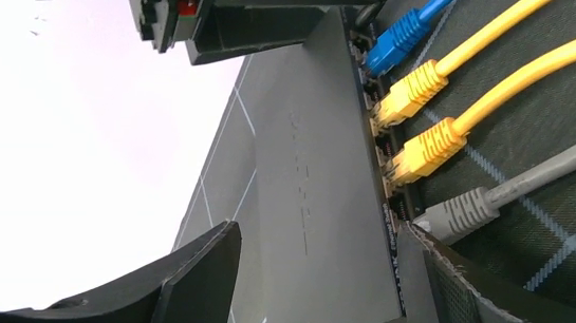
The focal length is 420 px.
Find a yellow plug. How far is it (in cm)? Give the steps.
Location: (411, 93)
Opposite edges: (374, 123), (437, 73)
Size in pixels = sqrt((437 - 374)^2 + (123 - 73)^2) = 80 px
Real size: about 3.4 cm
Distance = focal length * real size / size in pixels = 420 * 3.4 / 80 = 17.9 cm
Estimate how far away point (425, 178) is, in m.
0.174
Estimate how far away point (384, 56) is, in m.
0.186
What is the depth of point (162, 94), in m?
0.427
